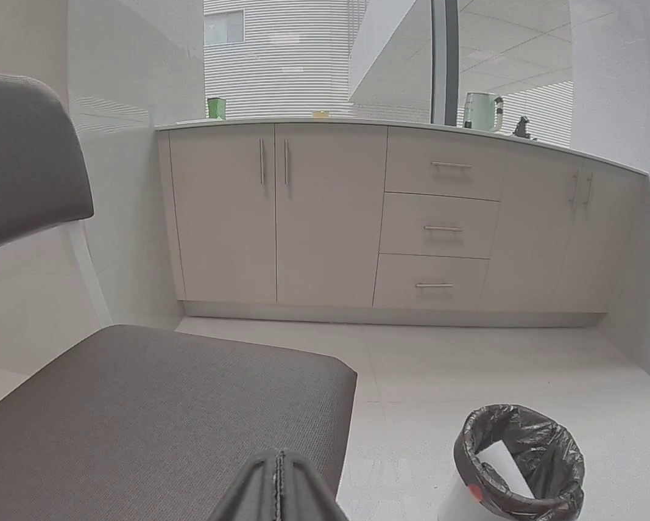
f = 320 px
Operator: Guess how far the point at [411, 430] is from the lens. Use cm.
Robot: 78.8 centimeters
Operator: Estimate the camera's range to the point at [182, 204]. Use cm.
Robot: 106.2 centimeters
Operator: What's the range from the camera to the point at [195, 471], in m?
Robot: 0.192 meters
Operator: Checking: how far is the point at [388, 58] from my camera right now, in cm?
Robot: 139.6 centimeters
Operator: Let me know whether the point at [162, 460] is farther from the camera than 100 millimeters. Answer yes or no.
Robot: yes
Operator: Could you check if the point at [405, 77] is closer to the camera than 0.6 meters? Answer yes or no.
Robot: no
